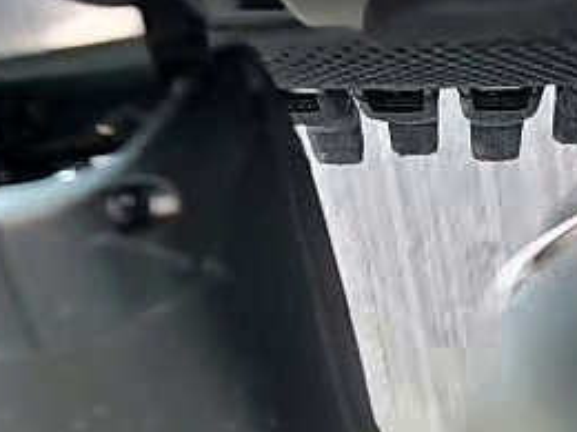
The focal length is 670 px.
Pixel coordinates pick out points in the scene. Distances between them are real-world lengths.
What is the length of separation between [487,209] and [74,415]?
683 millimetres

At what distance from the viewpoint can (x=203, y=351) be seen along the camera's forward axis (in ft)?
0.165

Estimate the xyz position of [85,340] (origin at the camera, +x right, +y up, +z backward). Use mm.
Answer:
(-13, -8, -48)

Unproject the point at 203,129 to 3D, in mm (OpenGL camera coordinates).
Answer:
(-6, 6, -53)

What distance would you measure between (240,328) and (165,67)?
20mm

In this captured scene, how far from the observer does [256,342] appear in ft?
0.175

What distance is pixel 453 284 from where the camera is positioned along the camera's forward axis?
73.3 centimetres

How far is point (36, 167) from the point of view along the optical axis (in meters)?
0.056

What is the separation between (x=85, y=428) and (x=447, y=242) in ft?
2.316

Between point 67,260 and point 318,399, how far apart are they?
2.4cm

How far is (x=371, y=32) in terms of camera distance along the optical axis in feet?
0.217

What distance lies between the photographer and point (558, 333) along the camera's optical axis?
0.100m

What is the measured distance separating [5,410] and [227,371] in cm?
1.5

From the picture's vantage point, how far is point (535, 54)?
0.072 metres

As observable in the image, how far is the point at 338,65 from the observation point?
0.077m

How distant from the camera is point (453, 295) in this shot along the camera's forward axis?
735 millimetres

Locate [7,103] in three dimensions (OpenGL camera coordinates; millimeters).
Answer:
(-19, 8, -55)
